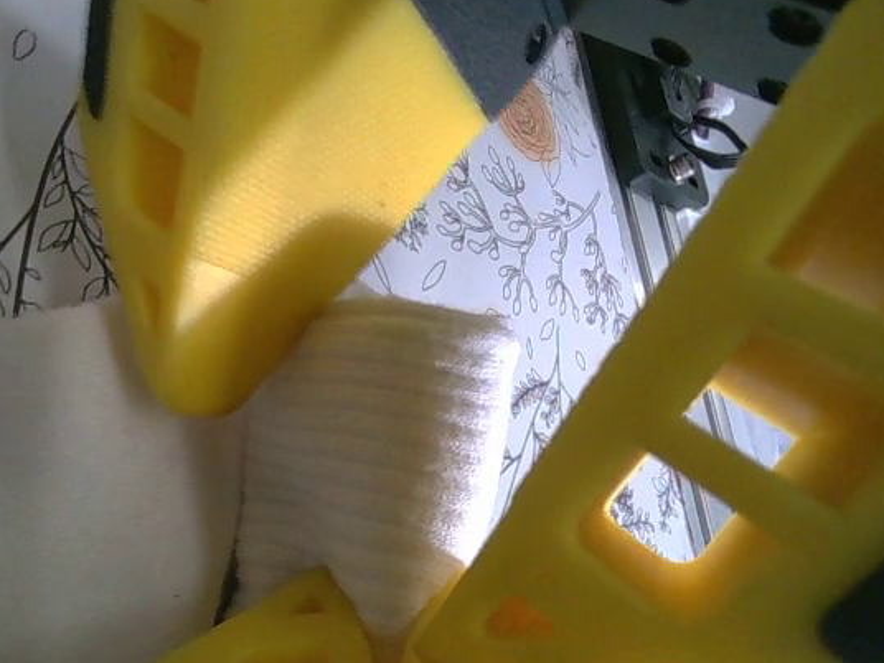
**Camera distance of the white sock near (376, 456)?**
About 83mm from the camera.

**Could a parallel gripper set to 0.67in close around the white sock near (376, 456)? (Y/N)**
N

